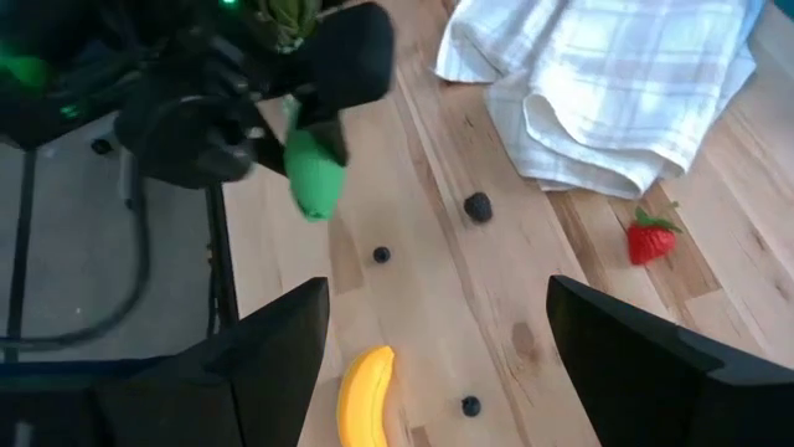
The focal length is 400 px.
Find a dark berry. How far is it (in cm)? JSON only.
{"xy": [478, 203], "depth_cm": 35.3}
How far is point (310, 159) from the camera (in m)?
0.28
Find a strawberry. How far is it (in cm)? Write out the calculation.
Location: (651, 230)
Edges: (640, 264), (659, 218)
Size in the image = √((659 − 640)² + (264 − 218)²) = 50 px
Real size ≈ 3.8 cm
Distance = focal length × real size / size in the image = 400 × 3.8 / 50 = 30.4 cm
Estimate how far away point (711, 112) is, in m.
0.32
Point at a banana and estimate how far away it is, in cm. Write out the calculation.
Location: (367, 378)
Edges: (340, 394), (384, 397)
Size in the image = √((384 − 340)² + (397 − 394)²) = 44 px
Real size ≈ 3.5 cm
Distance = focal length × real size / size in the image = 400 × 3.5 / 44 = 31.8 cm
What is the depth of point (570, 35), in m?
0.38
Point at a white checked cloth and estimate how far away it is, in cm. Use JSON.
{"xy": [618, 73], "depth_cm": 35.6}
